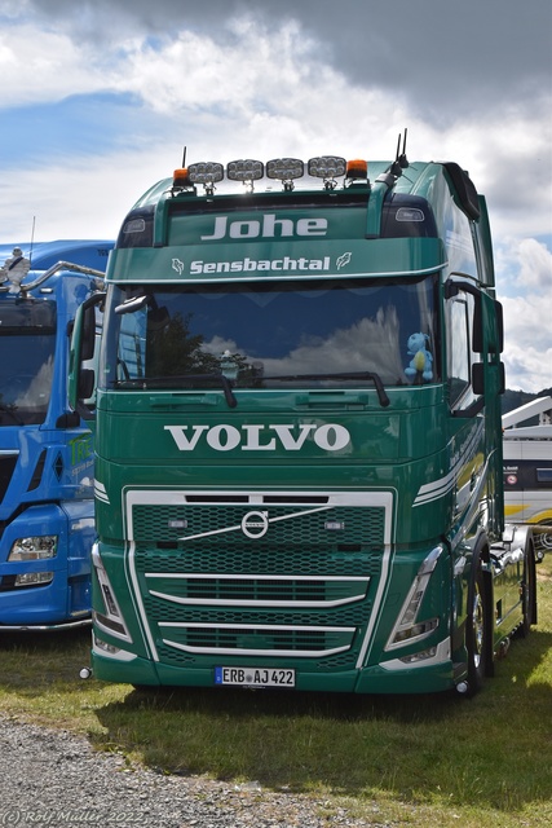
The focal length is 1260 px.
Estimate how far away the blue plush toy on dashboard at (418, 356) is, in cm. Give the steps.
Opposite edges: (419, 332), (419, 381)
True span: about 31.2 cm
Span in pixels = 381 - 332 = 49 px
Depth = focal length * true span / span in pixels = 1260 * 31.2 / 49 = 802.3 cm
